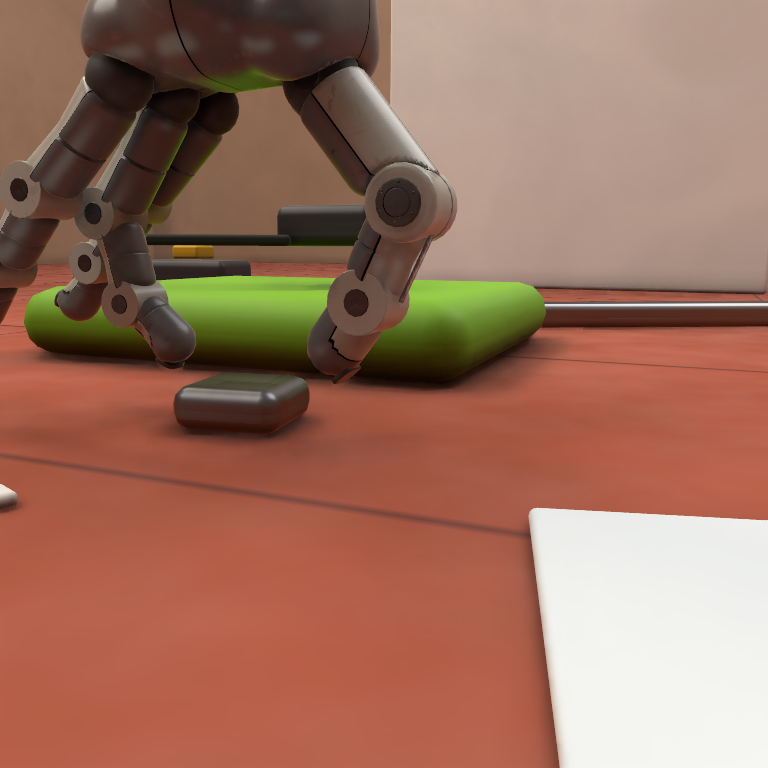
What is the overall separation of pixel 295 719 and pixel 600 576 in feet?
0.26

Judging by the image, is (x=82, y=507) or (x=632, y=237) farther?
(x=632, y=237)

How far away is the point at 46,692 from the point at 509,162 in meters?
1.42

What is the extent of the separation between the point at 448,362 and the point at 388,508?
199 mm

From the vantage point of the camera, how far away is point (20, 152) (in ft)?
9.43

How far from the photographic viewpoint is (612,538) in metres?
0.19

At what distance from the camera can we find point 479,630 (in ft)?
0.51

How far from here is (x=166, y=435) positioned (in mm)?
315

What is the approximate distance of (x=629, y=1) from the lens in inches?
51.27

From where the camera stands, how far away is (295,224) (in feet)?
1.80

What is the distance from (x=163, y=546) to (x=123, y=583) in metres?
0.02

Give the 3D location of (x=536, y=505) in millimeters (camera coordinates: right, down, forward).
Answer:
(48, 38, 232)

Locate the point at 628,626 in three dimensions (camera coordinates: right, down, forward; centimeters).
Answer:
(4.9, 4.9, 14.8)

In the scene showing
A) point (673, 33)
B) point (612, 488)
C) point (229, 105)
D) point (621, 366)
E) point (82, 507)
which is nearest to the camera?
point (82, 507)

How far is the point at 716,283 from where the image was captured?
1325 mm

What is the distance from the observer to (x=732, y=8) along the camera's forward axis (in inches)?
49.02

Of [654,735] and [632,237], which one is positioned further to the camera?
[632,237]

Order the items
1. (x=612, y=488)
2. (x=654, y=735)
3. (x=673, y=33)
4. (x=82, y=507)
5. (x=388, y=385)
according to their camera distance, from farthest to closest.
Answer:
(x=673, y=33), (x=388, y=385), (x=612, y=488), (x=82, y=507), (x=654, y=735)

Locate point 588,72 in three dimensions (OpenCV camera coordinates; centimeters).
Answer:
(37.4, -56.9, 134.7)

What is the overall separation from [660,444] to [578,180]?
1.18 meters

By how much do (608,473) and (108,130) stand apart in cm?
23.2

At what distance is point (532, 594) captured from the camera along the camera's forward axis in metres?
0.17

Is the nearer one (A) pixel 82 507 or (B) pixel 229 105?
(A) pixel 82 507
